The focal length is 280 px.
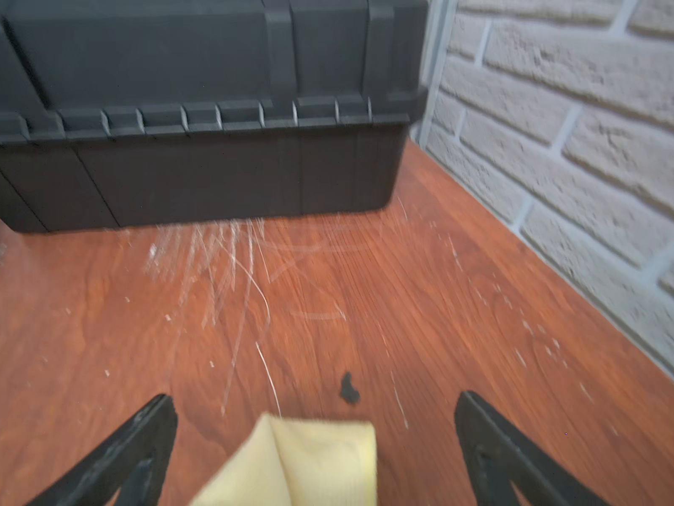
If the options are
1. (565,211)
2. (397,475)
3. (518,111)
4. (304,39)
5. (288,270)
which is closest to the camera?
(397,475)

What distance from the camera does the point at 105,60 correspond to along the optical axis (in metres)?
0.18

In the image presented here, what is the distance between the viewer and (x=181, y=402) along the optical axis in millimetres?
166

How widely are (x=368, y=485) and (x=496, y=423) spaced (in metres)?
0.10

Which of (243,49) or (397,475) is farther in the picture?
(243,49)

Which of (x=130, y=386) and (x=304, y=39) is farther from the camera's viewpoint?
(x=304, y=39)

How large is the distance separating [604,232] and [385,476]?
0.28 m

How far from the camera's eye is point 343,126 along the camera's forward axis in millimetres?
228

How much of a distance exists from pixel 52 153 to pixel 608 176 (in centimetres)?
46.7

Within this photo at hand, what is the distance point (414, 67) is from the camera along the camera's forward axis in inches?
8.69

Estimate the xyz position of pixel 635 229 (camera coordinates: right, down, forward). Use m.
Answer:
(0.247, -0.019, 0.252)

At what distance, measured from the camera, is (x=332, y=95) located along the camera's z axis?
0.22 metres

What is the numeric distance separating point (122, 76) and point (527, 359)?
0.33 meters

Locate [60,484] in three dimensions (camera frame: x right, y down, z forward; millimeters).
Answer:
(-57, 44, 55)

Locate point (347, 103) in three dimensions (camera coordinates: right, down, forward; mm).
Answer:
(7, -109, 220)

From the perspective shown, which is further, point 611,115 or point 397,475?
point 611,115

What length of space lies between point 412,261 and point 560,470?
0.657 ft

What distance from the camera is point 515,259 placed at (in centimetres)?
26.9

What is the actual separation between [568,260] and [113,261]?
442 millimetres

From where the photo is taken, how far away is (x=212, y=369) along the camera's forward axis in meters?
0.18

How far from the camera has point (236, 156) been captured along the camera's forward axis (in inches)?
9.20

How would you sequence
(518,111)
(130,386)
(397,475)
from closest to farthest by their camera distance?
(397,475)
(130,386)
(518,111)

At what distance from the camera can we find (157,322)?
0.20 m
